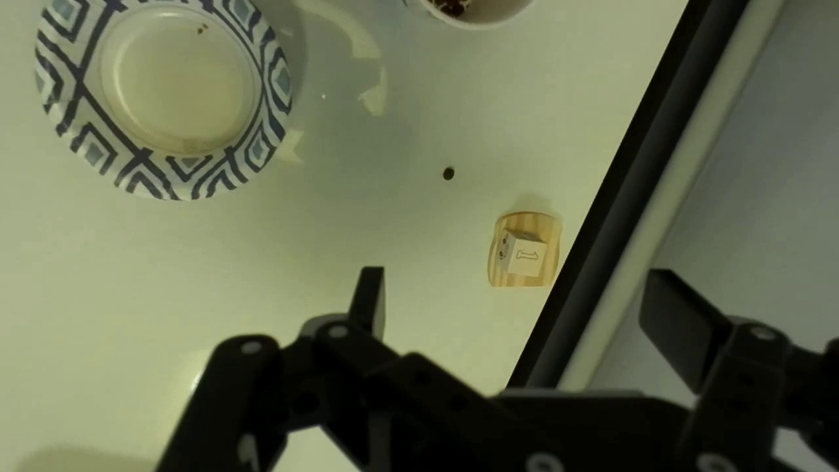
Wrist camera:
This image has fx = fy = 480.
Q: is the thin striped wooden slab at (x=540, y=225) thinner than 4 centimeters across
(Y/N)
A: N
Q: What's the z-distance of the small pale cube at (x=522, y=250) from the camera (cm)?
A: 39.9 centimeters
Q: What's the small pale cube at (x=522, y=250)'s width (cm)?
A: 3.8 centimeters
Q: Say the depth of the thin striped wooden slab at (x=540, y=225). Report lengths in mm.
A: 431 millimeters
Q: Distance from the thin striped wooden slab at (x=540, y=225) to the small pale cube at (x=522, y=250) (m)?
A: 0.044 meters
